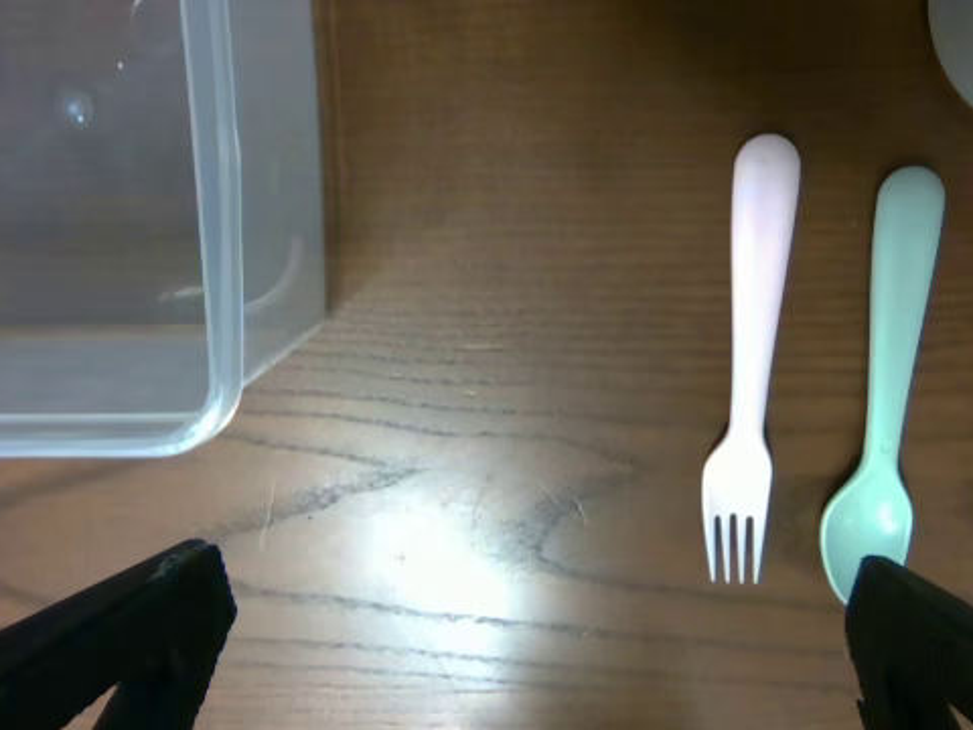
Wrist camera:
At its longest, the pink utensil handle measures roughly 0.102 m.
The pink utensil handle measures 0.018 m across.
